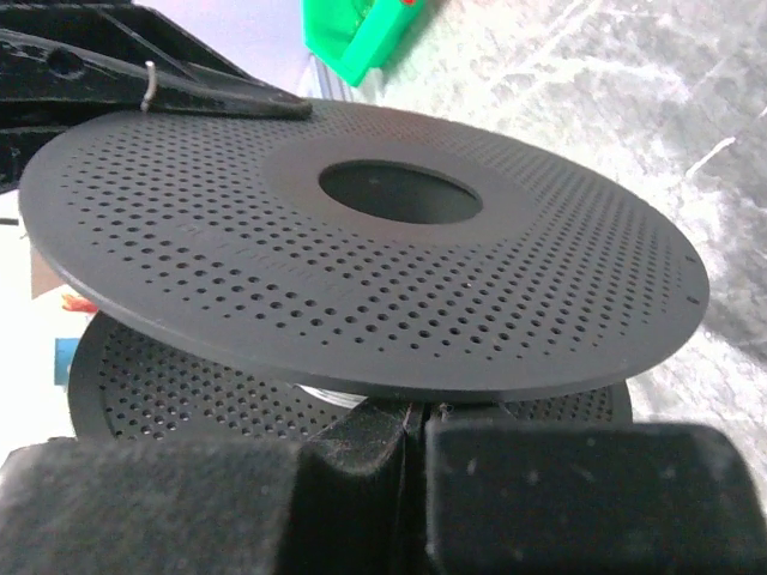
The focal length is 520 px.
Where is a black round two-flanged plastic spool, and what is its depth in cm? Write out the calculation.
Pixel: (368, 252)
Endpoints: (20, 192), (705, 308)
Size in the image = sqrt((705 - 20)**2 + (308 - 192)**2) = 695 px
Real size ~ 16.7 cm
Depth = focal length * real size / size in the image = 520 * 16.7 / 695 = 12.5 cm
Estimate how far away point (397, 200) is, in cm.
17.8
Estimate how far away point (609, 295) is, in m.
0.13
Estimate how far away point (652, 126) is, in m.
0.28
